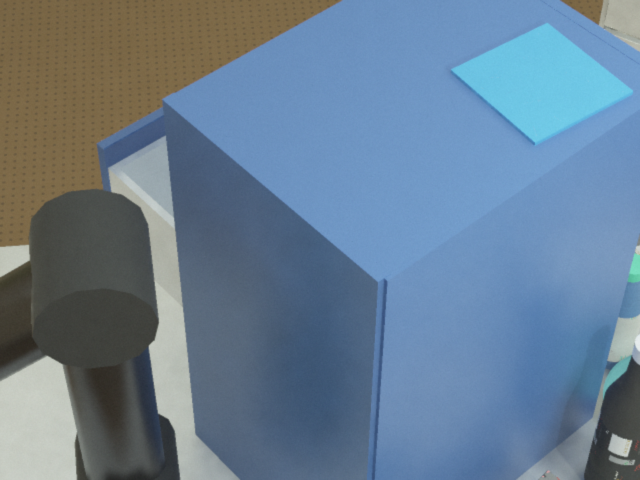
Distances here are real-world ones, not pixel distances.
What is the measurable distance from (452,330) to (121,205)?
0.955 feet

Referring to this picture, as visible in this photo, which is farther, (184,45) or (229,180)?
(184,45)

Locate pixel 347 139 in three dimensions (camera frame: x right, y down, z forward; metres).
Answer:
(0.022, -0.082, 1.171)

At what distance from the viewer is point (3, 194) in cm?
300.6

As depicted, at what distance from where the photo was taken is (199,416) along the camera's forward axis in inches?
59.98

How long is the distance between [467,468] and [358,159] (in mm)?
400

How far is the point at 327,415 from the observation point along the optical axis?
1.263 m

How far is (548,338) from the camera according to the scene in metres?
1.356

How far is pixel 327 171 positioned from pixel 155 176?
0.372 meters

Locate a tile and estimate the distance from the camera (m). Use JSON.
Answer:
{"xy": [541, 83], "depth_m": 1.212}

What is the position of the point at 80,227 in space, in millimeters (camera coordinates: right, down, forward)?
(-188, -10, 1132)

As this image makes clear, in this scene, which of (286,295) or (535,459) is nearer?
(286,295)

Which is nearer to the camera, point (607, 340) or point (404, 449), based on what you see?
point (404, 449)

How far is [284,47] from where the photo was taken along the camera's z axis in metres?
1.247

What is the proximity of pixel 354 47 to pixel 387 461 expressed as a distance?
0.362m

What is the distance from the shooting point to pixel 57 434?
1.562 meters

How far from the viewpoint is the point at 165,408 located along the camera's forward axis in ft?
5.202

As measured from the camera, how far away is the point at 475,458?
1408 mm
